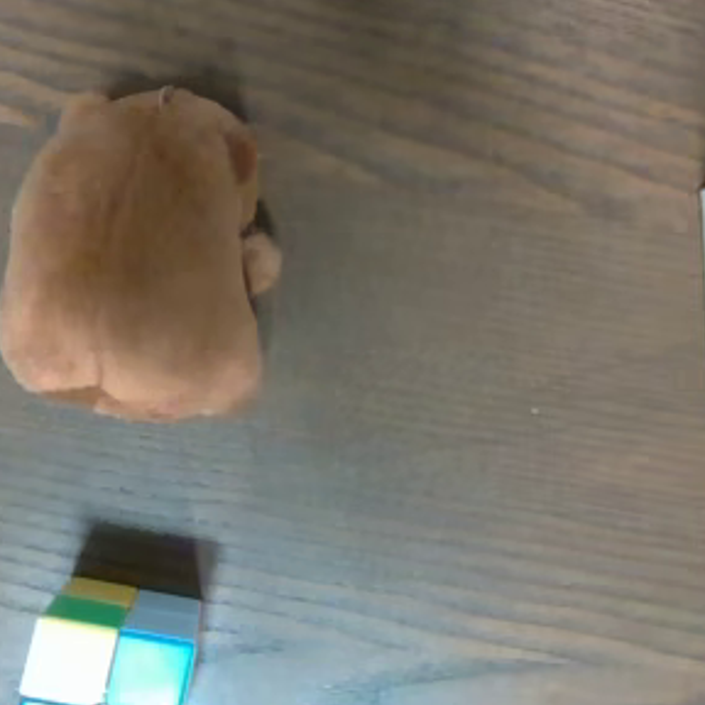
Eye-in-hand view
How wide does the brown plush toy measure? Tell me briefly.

Close to 4 in.

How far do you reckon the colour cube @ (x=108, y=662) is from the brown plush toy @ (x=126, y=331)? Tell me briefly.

Around 4 in, point to point.

